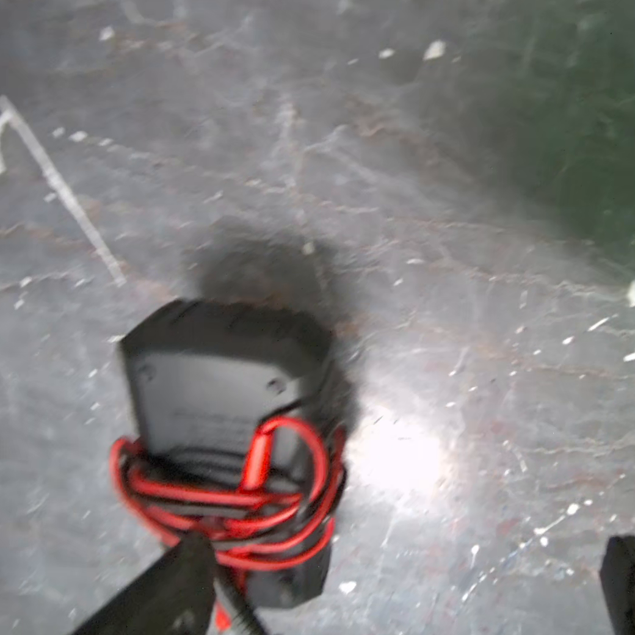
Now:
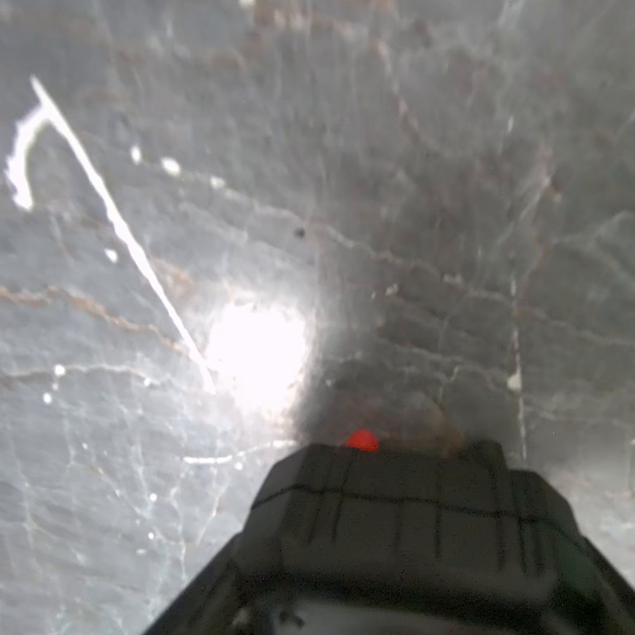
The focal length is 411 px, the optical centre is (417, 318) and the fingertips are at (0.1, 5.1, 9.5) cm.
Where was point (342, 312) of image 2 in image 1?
[192, 215]
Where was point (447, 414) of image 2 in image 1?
[271, 278]
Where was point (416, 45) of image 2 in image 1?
[200, 47]
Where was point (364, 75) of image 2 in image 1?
[176, 68]
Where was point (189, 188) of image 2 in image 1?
[91, 147]
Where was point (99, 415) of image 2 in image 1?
[53, 311]
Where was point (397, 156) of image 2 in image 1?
[204, 110]
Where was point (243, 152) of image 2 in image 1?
[117, 122]
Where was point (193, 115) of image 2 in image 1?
[87, 104]
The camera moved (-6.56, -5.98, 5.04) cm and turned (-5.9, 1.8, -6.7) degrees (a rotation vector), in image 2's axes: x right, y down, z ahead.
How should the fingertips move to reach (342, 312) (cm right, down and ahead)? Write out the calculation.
In image 1: (192, 215)
Lens distortion: small
Corrected for the turn = (192, 215) rotated by (5.9, -1.8, 6.7) degrees = (183, 138)
Parallax in y = 138 - 312 = -174 px
Pixels from centre = 138 - 318 = -180 px
Depth = (focal length · move down - pixels from centre · move ahead) / parallax = (411 · (-5.98) - (-180) · 5.04) / (-174) = (-2457.78 - (-907.2)) / (-174) = -1550.58 / (-174) = 8.9 cm
Right of the camera = (x - centre x) · depth / focal length = (342 - 417) · 8.9 / 411 = -1.6 cm
Down from the camera = (y - centre y) · depth / focal length = (312 - 318) · 8.9 / 411 = -0.1 cm
Offset = (right, down, depth) - fingertips = (-1.6, -0.1, 8.9) - (0.1, 5.1, 9.5) = (-1.7, -5.2, -0.6) cm
Would the fingertips close on that exact spot? no
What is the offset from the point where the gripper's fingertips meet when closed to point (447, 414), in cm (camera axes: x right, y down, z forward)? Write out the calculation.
In image 1: (271, 278)
Lens distortion: small
Corrected for the turn = (271, 278) rotated by (5.9, -1.8, 6.7) degrees = (262, 216)
Parallax in y = 216 - 414 = -198 px
Pixels from centre = 216 - 318 = -102 px
Depth = (focal length · move down - pixels from centre · move ahead) / parallax = (411 · (-5.98) - (-102) · 5.04) / (-198) = (-2457.78 - (-514.08)) / (-198) = -1943.7 / (-198) = 9.8 cm
Right of the camera ≈ 0.7 cm
Down from the camera ≈ 2.1 cm
Offset = (right, down, depth) - fingertips = (0.7, 2.1, 9.8) - (0.1, 5.1, 9.5) = (0.6, -3.0, 0.3) cm
Would the fingertips close on that exact spot? no
